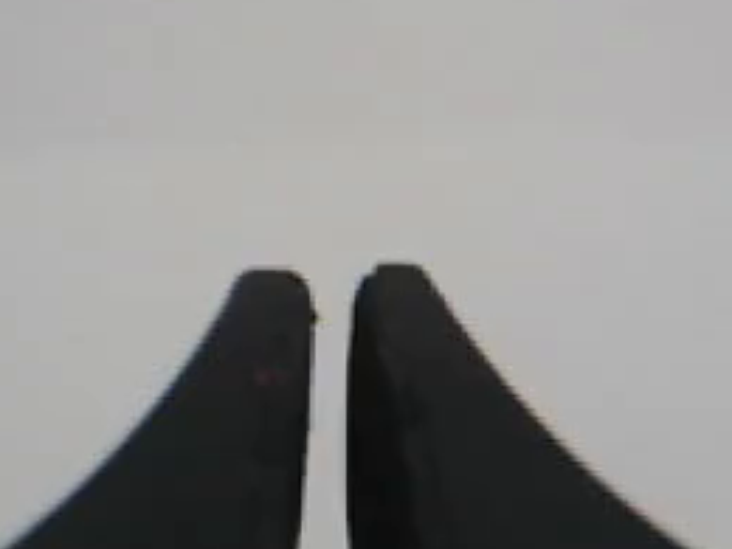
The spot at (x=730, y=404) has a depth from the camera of 16.0 in.
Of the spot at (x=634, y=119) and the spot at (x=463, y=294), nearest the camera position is the spot at (x=463, y=294).
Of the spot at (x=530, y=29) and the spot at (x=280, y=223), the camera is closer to the spot at (x=280, y=223).
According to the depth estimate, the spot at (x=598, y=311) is 17.3 in from the camera.
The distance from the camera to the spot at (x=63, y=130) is 20.1 in.
